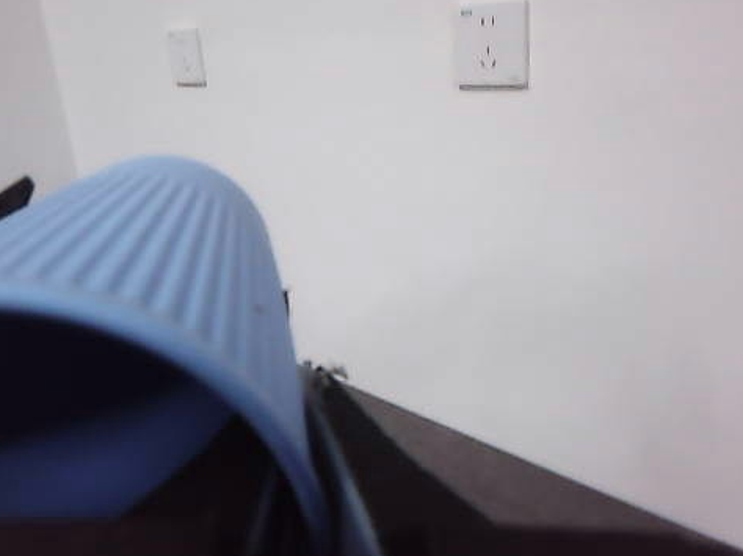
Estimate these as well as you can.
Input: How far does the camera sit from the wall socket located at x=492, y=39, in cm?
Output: about 72.9 centimeters
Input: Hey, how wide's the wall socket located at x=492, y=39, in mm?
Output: about 82 millimeters
